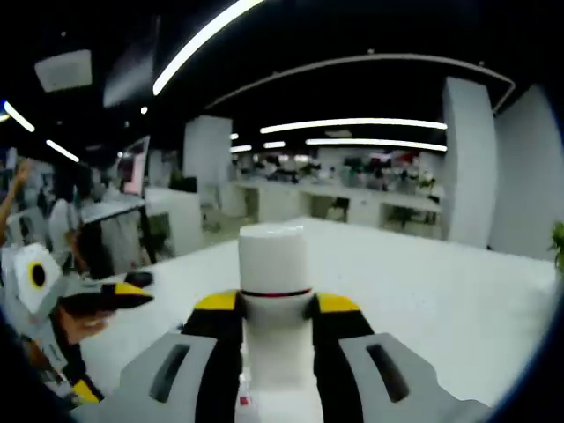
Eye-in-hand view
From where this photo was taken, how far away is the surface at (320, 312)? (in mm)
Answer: 87 mm.
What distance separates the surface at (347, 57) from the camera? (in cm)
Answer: 176.2 cm.
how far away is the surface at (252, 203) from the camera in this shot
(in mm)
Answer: 3641 mm.
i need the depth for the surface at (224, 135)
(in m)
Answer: 4.429 m.
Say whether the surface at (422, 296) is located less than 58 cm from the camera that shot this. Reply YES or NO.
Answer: YES.
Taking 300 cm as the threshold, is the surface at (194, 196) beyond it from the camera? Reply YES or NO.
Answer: NO.
